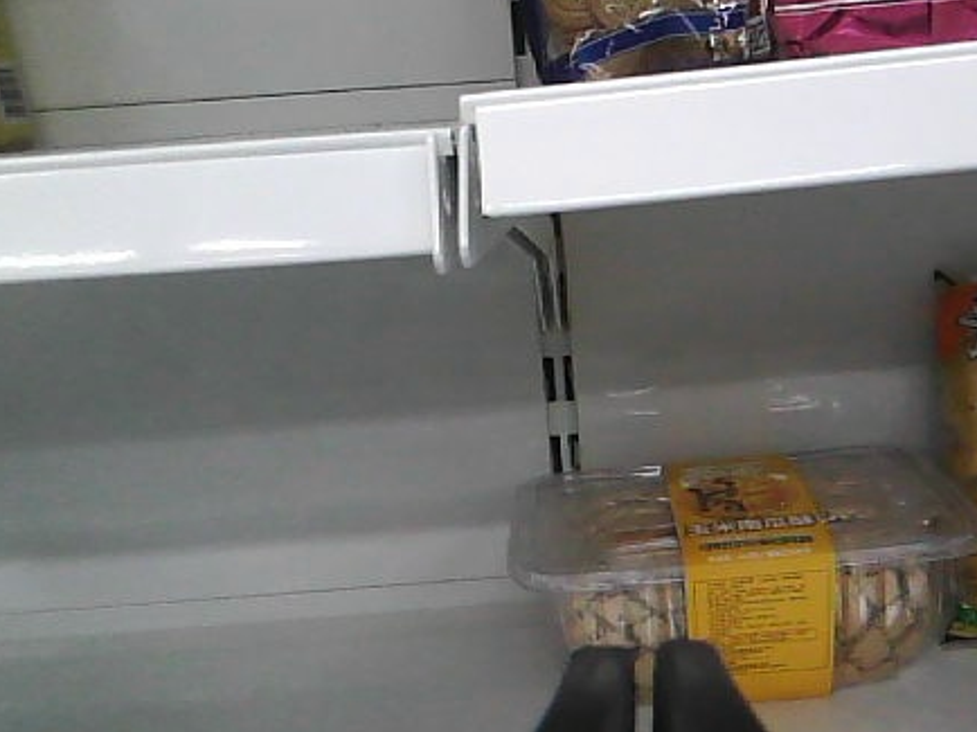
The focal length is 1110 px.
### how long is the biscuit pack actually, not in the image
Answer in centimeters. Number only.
20.8

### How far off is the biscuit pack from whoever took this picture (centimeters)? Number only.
53.8

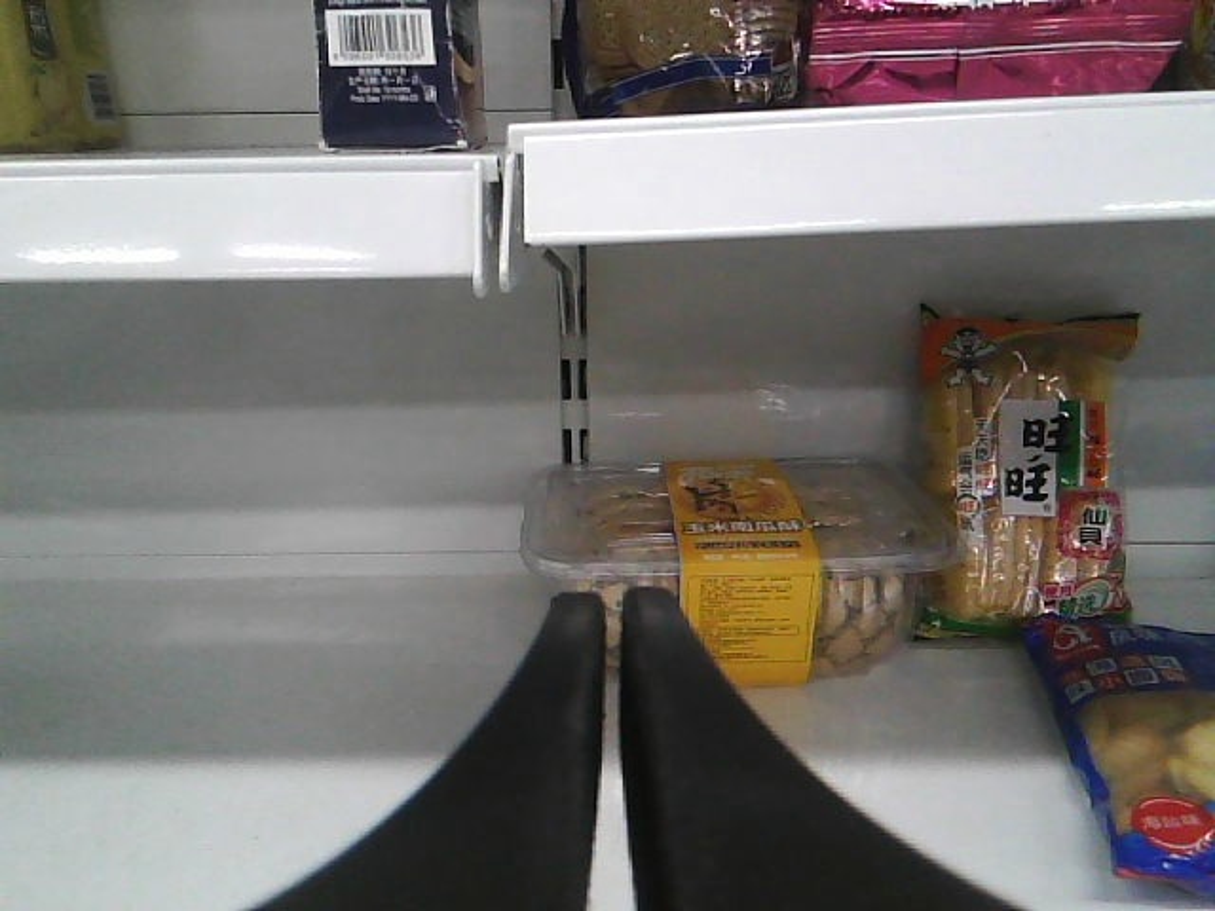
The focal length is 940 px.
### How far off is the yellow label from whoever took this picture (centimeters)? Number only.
49.5

